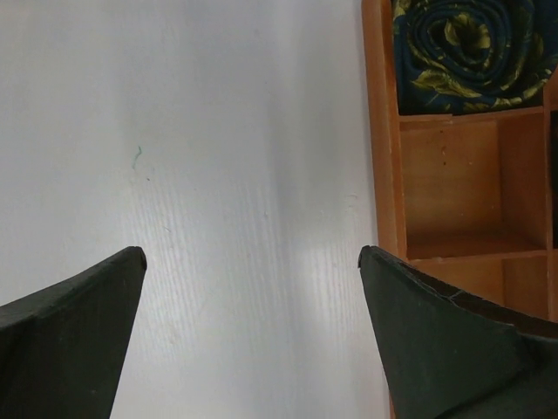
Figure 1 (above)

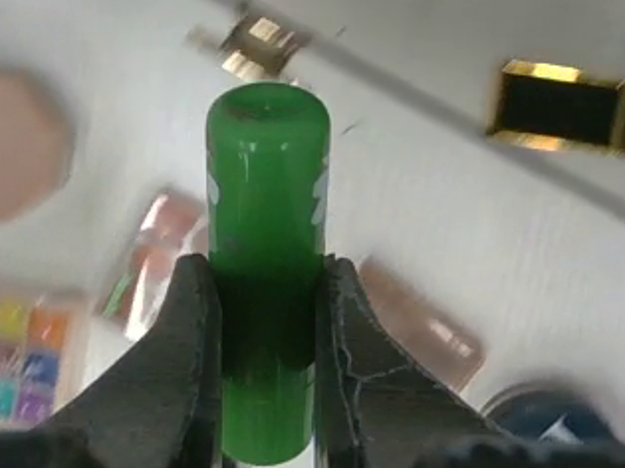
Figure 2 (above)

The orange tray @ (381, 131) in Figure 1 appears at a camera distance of 9.4 inches.
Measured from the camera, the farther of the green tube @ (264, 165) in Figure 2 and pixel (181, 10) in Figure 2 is pixel (181, 10) in Figure 2.
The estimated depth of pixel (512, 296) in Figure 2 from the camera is 15.0 inches.
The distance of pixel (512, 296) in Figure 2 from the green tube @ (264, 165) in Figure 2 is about 11.2 inches.
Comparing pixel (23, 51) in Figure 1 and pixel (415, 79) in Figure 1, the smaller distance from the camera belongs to pixel (415, 79) in Figure 1.
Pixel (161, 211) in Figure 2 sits 15.0 inches from the camera.
